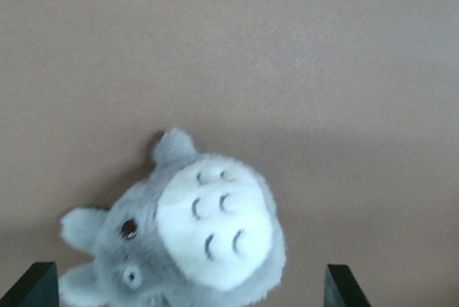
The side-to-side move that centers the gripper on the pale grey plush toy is 3mm left.
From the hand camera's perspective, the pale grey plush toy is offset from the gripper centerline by 7mm up.
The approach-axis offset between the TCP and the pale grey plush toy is 19mm.
